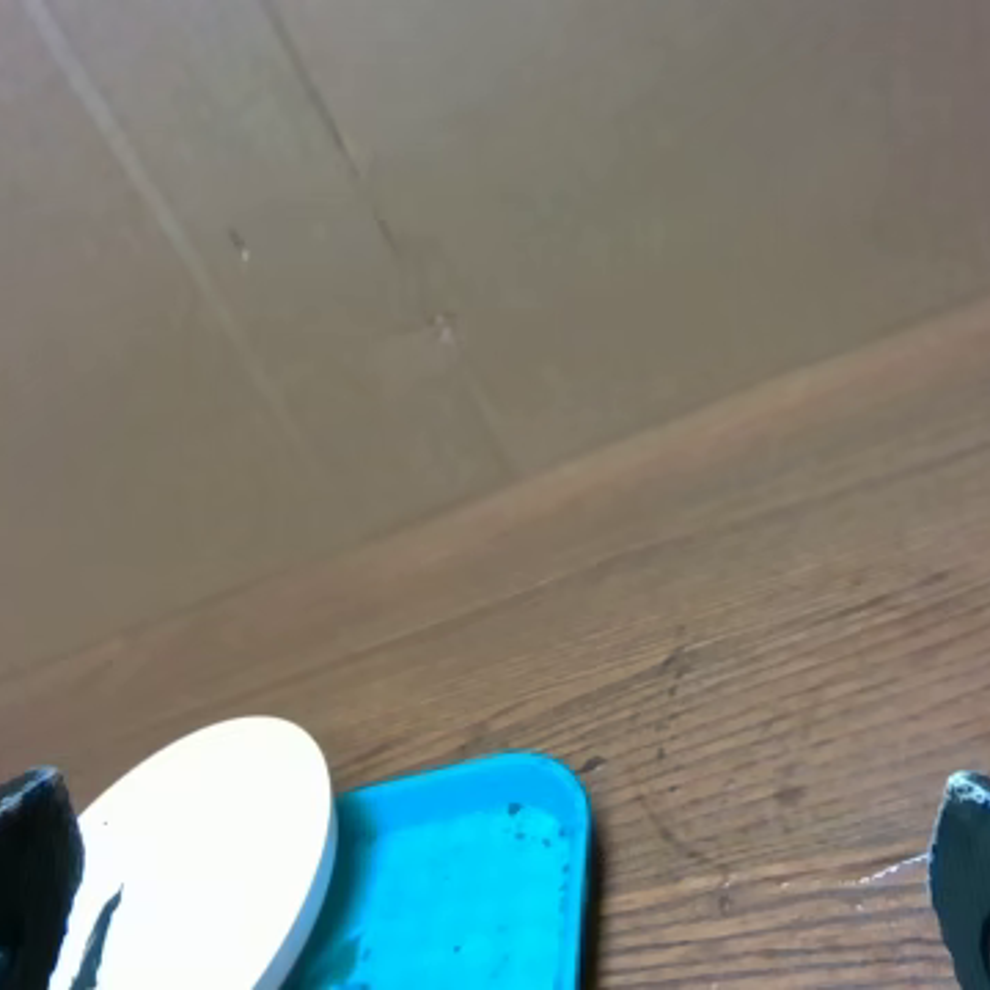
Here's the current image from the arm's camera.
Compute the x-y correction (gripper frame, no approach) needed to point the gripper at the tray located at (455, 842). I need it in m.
left 0.020, then down 0.211
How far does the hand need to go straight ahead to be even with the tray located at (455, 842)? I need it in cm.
20.0
